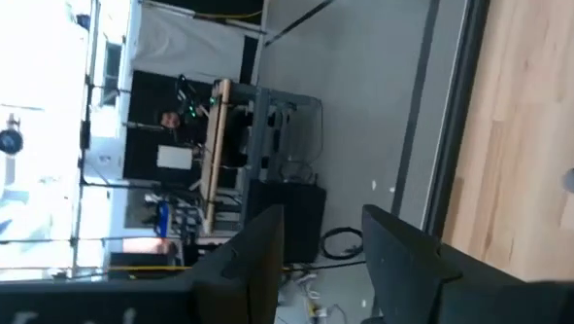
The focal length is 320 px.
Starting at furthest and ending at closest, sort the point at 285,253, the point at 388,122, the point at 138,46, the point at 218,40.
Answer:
the point at 218,40
the point at 138,46
the point at 285,253
the point at 388,122

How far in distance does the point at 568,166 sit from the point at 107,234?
4.490 metres

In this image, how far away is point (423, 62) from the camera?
1698 millimetres

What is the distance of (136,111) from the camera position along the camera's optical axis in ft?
13.033

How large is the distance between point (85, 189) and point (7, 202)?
799mm

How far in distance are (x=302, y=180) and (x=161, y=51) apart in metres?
2.827

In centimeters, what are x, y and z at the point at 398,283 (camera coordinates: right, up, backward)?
(2.7, -3.0, -7.5)

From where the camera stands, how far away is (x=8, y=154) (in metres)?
3.634

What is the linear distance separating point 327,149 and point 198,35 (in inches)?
114.74

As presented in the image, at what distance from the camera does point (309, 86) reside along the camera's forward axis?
3.083 meters

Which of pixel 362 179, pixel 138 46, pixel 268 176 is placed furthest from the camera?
pixel 138 46

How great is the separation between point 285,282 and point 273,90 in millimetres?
1769

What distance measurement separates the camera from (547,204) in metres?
0.312

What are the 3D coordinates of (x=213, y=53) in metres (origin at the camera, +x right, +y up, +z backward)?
(-1.035, 1.530, -4.471)

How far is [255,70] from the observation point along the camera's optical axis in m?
4.652

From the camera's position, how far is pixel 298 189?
2489mm

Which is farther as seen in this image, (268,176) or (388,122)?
(268,176)

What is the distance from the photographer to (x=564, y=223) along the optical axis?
0.972 ft

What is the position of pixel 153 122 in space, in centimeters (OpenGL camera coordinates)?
(-167.9, 50.2, -402.3)

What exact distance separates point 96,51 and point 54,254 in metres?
2.500

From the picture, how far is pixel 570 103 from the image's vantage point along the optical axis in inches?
12.01

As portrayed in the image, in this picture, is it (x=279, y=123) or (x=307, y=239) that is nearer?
(x=307, y=239)
